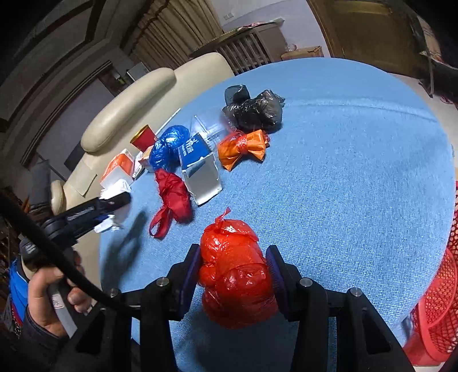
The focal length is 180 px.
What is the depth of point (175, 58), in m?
2.532
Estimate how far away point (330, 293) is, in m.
0.068
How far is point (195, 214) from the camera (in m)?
0.226
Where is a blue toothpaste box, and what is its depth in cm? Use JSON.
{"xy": [199, 169], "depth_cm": 18.9}
